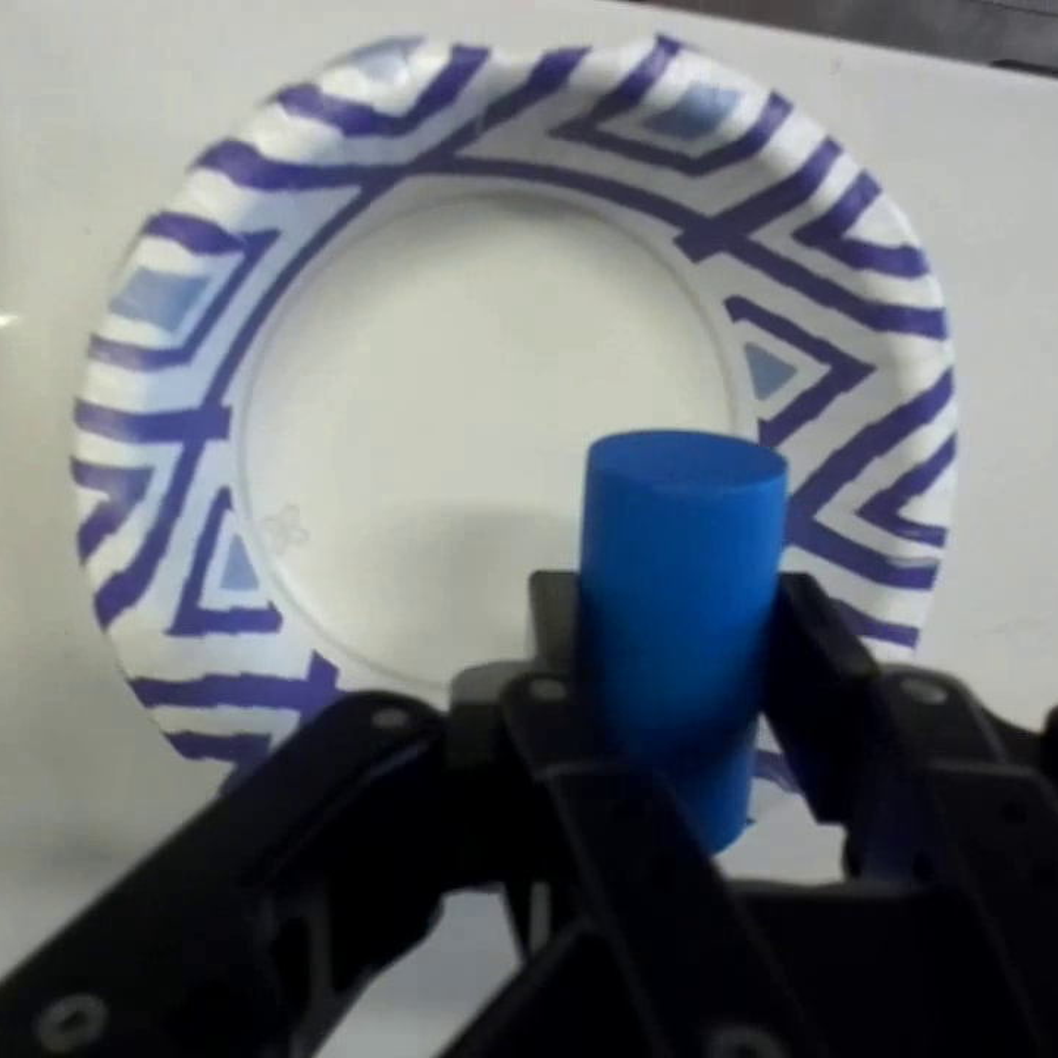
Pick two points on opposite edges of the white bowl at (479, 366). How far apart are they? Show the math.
Physical size ≈ 14.2 cm
Opposite edges: (75, 443), (941, 297)
Apparent size = sqrt((941 - 75)^2 + (443 - 297)^2) = 878 px
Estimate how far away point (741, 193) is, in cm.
18.0
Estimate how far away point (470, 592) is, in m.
0.221
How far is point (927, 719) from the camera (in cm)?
12.0
